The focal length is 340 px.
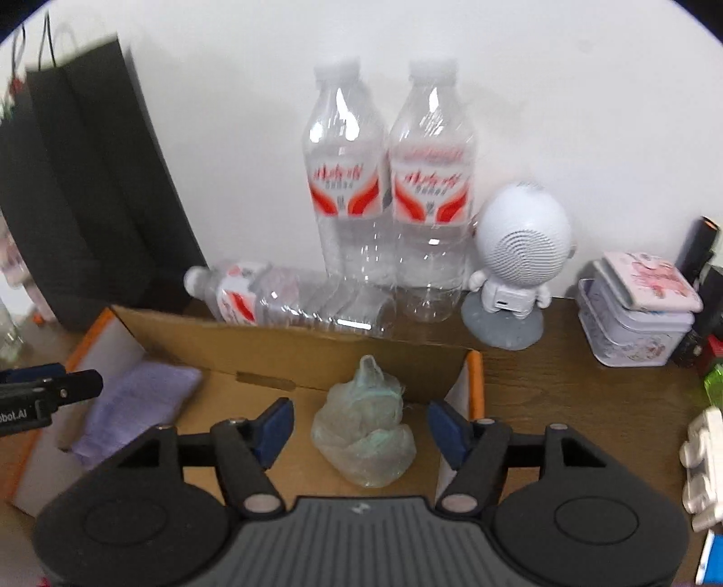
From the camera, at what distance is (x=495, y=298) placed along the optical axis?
273 mm

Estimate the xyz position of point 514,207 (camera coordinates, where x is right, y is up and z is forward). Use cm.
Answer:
(10.8, 8.5, 21.4)

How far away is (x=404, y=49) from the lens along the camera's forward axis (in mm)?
184

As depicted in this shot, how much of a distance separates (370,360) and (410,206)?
0.368 ft

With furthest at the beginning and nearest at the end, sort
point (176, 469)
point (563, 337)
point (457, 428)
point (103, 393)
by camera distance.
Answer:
point (563, 337), point (103, 393), point (457, 428), point (176, 469)

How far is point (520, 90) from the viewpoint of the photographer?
188mm

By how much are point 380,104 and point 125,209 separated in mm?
250

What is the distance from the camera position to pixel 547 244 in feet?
0.689

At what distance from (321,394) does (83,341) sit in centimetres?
23.2

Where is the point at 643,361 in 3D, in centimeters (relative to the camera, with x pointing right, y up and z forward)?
(26.9, -3.5, 24.0)

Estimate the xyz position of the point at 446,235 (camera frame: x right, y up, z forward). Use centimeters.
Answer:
(6.1, 6.7, 23.9)

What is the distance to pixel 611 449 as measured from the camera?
20.2cm

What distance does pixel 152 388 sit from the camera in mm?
241

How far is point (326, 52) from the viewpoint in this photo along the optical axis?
19.4 centimetres

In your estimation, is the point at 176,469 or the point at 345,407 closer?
the point at 176,469

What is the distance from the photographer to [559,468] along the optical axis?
63mm

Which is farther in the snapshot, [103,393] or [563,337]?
[563,337]

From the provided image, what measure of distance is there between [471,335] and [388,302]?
0.092 meters

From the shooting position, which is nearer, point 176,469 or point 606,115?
point 176,469

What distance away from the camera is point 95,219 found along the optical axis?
21.3 centimetres

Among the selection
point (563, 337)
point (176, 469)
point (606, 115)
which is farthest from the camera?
point (563, 337)

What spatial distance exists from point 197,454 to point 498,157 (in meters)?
0.281

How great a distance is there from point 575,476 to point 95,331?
352mm
